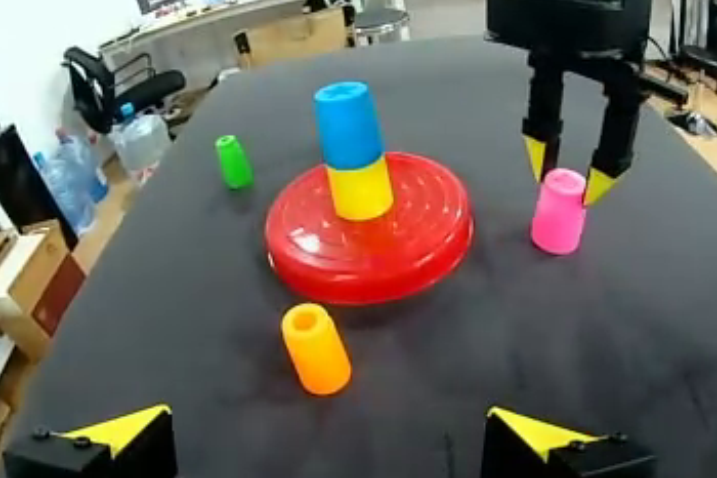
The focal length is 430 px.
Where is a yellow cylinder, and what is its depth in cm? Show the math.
Pixel: (361, 193)
Edge pixels: (333, 196), (389, 185)
Apparent size = √((389 − 333)² + (196 − 185)²) = 57 px
Actual size ≈ 4.4 cm
Depth = focal length × actual size ÷ apparent size = 430 × 4.4 ÷ 57 = 33.2 cm
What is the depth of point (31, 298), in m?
1.177
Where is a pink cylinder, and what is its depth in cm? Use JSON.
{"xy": [562, 214], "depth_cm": 28.8}
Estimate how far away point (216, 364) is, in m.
0.293
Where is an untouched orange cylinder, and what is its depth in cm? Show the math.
Pixel: (310, 337)
Edge pixels: (291, 360), (340, 339)
Apparent size = √((340 − 291)² + (360 − 339)²) = 53 px
Actual size ≈ 3.0 cm
Depth = focal length × actual size ÷ apparent size = 430 × 3.0 ÷ 53 = 24.3 cm
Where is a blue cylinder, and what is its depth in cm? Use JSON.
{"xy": [343, 105], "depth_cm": 28.2}
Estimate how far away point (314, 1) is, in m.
2.125
